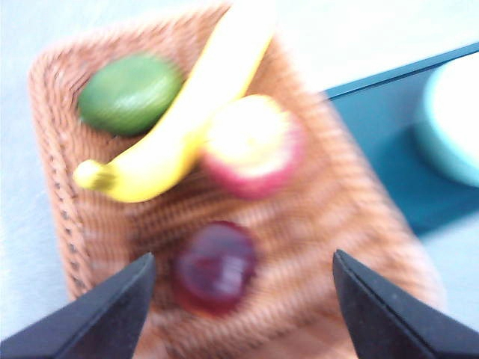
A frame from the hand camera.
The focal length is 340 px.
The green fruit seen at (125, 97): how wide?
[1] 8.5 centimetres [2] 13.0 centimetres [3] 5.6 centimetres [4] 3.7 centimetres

3

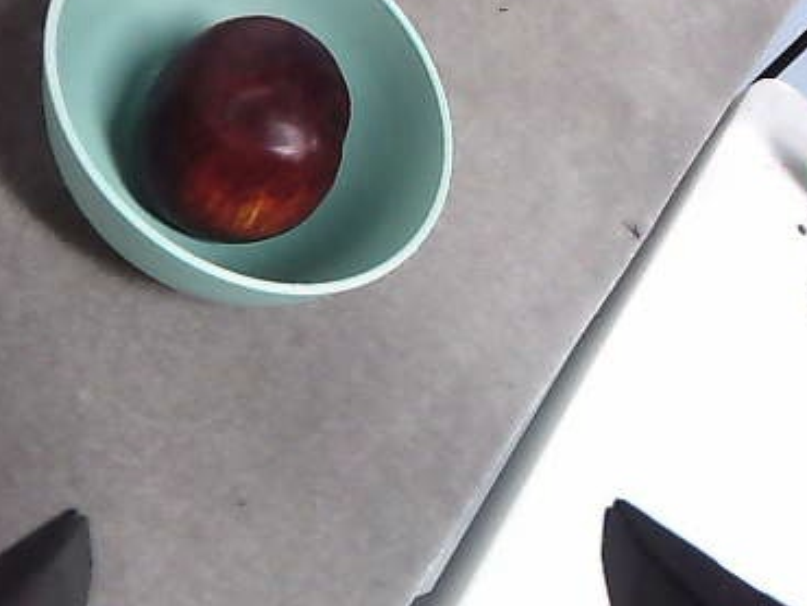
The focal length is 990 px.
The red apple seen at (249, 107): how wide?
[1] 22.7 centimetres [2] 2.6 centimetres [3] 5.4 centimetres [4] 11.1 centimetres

3

